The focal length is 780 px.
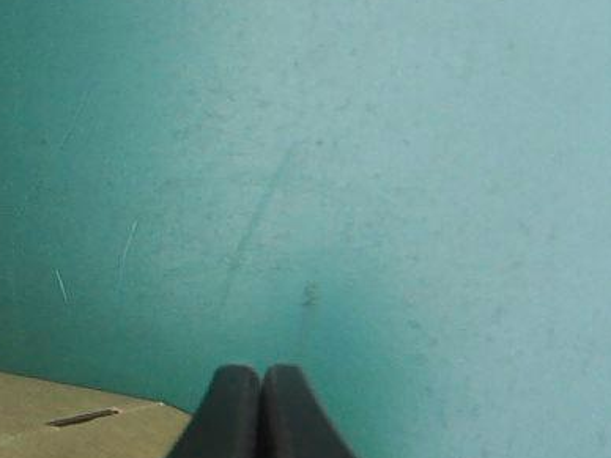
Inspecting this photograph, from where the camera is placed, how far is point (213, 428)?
97 millimetres

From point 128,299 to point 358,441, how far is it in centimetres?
9.9

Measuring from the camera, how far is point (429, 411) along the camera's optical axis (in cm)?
28.2

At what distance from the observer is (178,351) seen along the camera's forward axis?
28.7 centimetres

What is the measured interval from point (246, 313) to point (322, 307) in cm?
2.8

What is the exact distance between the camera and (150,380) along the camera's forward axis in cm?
28.7

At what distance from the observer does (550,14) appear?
0.965 feet

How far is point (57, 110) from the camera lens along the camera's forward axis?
0.972 feet

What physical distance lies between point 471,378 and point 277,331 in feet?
0.23

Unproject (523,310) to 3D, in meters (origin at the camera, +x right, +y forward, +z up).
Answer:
(0.077, 0.285, -0.029)

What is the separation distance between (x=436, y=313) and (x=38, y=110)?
0.17m

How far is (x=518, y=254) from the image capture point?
287 millimetres

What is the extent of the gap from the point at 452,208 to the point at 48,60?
0.541 feet

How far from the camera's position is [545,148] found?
290mm

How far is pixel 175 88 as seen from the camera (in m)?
0.30

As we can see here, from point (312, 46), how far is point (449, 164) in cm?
6.8

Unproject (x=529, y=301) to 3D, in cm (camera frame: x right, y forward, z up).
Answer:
(8.0, 28.5, -2.6)

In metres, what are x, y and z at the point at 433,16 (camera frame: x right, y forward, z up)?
(0.048, 0.295, 0.080)
